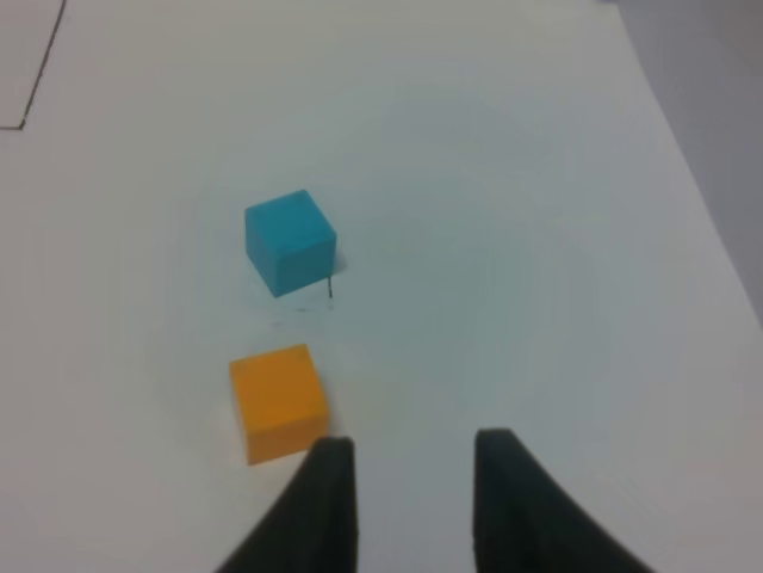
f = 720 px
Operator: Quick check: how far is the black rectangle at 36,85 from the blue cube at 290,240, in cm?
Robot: about 26.2 centimeters
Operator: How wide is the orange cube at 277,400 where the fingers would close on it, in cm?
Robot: about 4.2 centimeters
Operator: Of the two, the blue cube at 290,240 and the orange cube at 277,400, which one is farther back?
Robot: the blue cube
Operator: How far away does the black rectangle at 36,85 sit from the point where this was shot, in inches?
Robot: about 20.9 inches
